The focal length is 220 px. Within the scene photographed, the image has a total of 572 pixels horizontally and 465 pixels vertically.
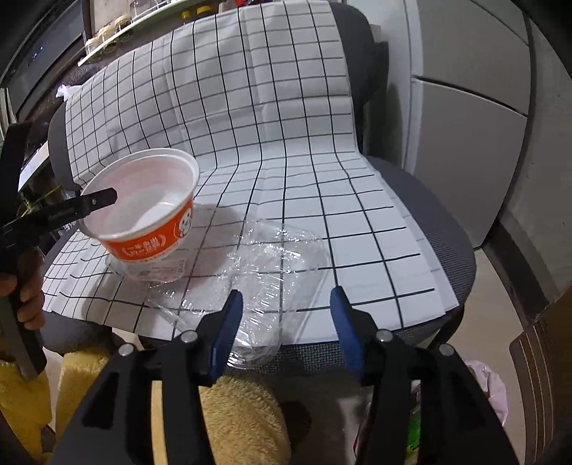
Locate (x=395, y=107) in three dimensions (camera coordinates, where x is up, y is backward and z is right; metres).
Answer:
(0.329, -0.420, 0.270)

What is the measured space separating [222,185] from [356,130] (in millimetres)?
271

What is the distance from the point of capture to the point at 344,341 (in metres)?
0.09

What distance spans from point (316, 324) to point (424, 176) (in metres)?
0.46

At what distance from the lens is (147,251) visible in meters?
0.16

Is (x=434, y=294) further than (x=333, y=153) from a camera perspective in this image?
No

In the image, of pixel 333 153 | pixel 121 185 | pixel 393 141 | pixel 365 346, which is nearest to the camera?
pixel 365 346

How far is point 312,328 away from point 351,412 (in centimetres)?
48.8

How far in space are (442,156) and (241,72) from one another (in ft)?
1.53

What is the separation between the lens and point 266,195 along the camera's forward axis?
0.30m

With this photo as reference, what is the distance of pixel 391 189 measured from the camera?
0.27 meters

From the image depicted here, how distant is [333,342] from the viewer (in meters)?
0.15

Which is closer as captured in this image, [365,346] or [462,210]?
[365,346]

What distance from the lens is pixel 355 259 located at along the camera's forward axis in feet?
0.66

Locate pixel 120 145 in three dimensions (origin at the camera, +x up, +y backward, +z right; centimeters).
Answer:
(20.7, -34.1, -35.5)

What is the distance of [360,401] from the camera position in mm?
443

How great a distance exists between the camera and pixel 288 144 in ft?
1.29
